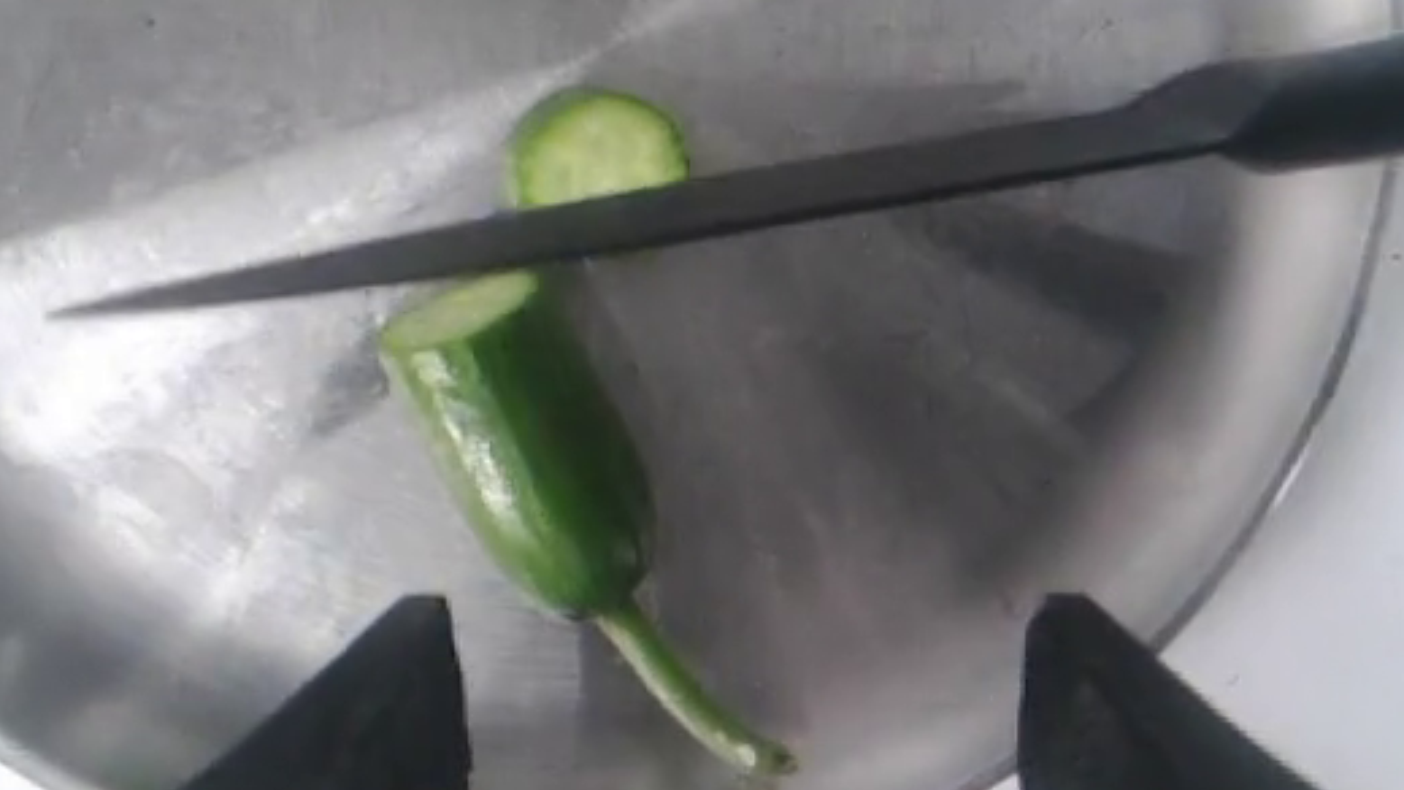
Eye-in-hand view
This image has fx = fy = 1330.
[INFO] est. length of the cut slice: 1.1 in.
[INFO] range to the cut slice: 7.8 in.
